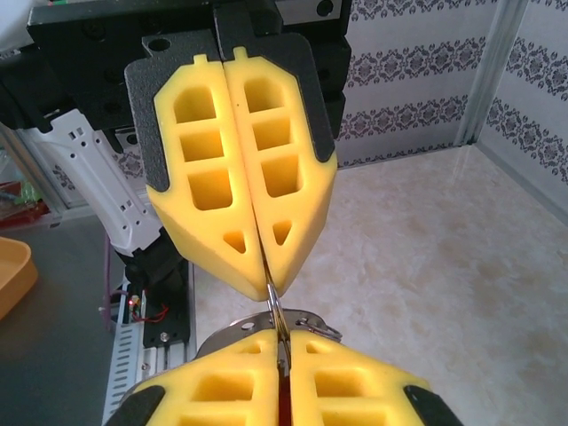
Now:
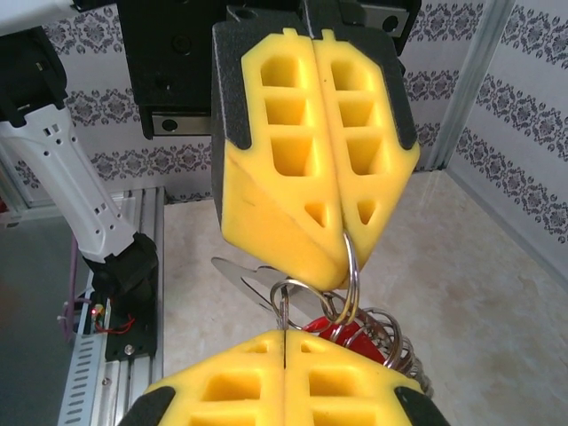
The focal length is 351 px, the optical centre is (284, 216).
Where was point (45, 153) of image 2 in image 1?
[72, 156]
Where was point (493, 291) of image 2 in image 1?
[528, 268]
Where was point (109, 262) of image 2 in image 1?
[137, 255]
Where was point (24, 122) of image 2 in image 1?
[51, 128]
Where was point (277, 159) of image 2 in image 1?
moved
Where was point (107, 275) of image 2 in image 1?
[137, 268]
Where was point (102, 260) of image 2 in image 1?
[130, 254]
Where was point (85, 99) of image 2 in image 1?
hidden
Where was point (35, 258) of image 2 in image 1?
[76, 255]
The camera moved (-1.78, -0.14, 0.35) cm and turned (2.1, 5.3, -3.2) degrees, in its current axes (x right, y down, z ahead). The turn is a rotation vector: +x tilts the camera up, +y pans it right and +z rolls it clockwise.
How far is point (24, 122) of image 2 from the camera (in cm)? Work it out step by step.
In image 1: (51, 128)
Lens distortion: small
With the camera's turn undone = (51, 128) rotated by (-2.1, -5.3, 3.2) degrees = (9, 121)
Disparity in x = 9 - 24 = -15 px
Pixels from centre = 9 - 284 = -275 px
Depth = (focal length * move right - pixels from centre * move ahead) / disparity = (351 * (-1.78) - (-275) * 0.35) / (-15) = (-624.78 - (-96.25)) / (-15) = -528.53 / (-15) = 35.2 cm
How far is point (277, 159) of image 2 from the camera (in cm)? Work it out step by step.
In image 1: it moved, so can't triangulate
Depth ≈ 8.6 cm
